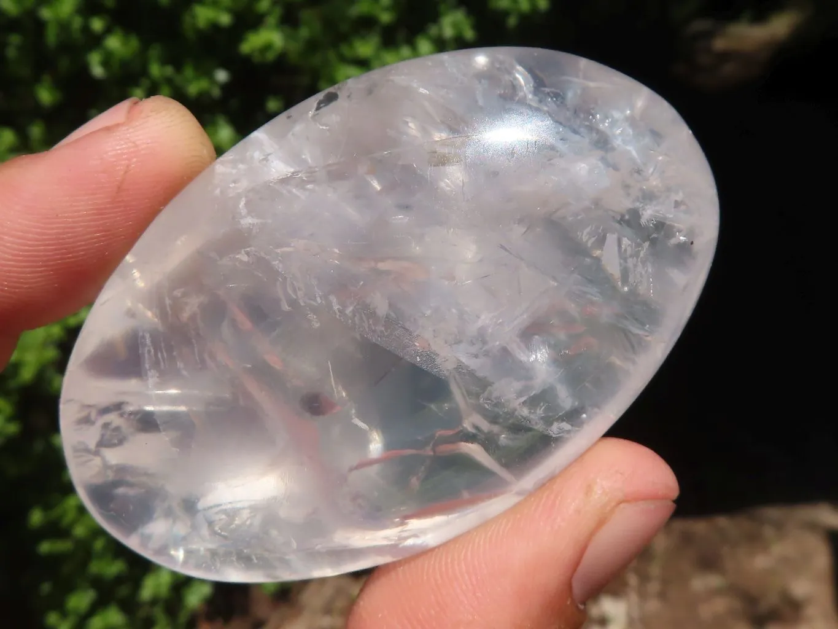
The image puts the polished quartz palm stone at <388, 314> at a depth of 8.9cm.
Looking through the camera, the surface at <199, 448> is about 9.0cm away.
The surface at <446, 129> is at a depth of 9.1cm.
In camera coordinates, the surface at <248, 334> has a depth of 9.0cm.
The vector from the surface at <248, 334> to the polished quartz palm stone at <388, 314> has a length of 1.3cm.
